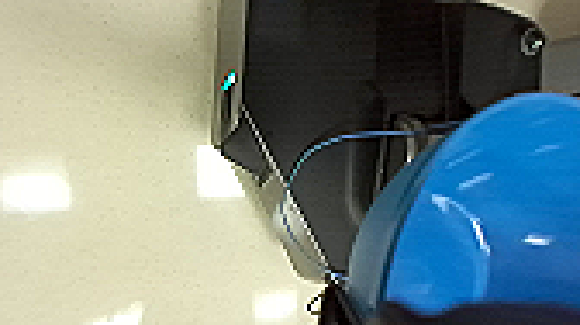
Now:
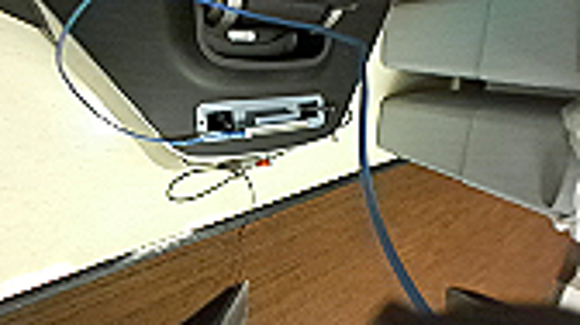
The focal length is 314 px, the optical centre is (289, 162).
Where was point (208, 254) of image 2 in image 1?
out of view
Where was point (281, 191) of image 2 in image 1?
hidden
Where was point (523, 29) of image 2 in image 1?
out of view
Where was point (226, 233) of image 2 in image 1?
out of view
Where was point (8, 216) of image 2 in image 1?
[166, 294]
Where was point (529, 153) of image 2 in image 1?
out of view
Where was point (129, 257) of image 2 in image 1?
out of view
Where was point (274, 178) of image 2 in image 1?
hidden
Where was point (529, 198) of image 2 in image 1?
out of view
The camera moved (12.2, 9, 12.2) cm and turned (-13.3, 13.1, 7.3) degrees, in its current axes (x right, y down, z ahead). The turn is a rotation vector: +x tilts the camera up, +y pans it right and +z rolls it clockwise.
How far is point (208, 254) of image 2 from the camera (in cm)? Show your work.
Match in image 1: out of view, so can't triangulate
Depth ~ 92.0 cm
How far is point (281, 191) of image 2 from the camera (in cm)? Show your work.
Match in image 1: hidden, so can't triangulate
Depth ~ 103.3 cm
